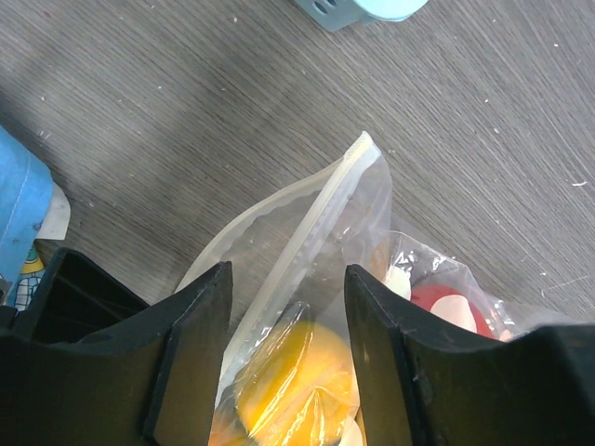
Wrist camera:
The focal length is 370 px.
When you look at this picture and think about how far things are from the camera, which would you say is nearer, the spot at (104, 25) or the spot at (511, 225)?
The spot at (104, 25)
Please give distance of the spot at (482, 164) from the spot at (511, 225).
Approx. 55 millimeters
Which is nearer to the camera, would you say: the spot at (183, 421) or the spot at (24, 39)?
The spot at (183, 421)
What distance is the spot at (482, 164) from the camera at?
Approx. 246 millimeters
